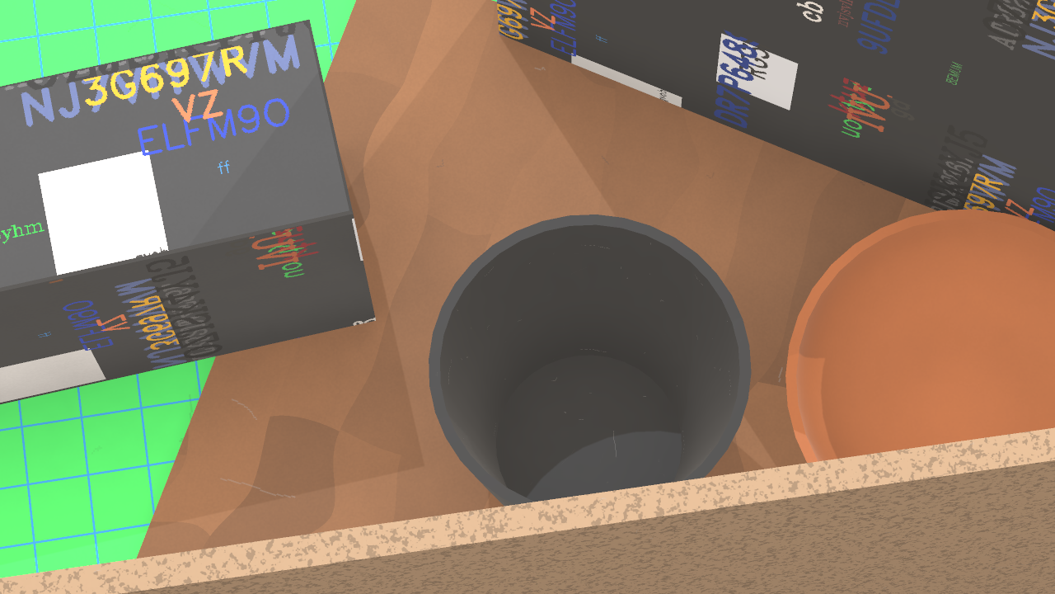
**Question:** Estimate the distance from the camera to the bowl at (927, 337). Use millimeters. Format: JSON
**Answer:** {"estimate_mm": 839}

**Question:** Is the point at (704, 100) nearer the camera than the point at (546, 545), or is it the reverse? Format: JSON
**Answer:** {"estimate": "point at (546, 545)"}

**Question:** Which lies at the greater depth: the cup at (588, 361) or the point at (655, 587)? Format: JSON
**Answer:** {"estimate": "cup at (588, 361)"}

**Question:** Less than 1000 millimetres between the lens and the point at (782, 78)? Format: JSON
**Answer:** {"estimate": true}

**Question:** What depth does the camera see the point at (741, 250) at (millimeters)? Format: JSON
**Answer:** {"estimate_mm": 853}

